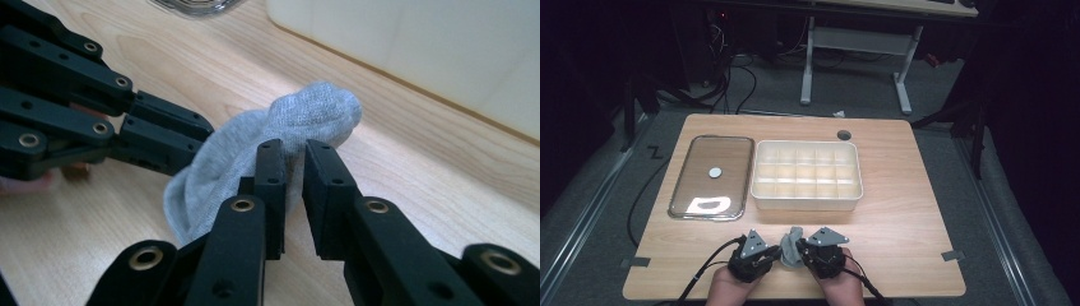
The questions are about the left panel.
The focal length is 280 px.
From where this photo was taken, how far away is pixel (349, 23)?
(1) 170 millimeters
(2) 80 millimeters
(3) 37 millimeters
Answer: 1
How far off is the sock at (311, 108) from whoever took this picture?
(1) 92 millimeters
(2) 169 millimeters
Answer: 1
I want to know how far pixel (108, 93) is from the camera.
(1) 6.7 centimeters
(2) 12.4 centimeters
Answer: 2
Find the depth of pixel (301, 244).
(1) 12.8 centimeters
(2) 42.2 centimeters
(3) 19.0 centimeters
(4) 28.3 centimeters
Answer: 1
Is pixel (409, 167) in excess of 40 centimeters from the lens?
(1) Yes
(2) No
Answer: 2
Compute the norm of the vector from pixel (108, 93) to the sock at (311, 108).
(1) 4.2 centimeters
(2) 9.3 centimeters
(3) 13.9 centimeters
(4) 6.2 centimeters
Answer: 2
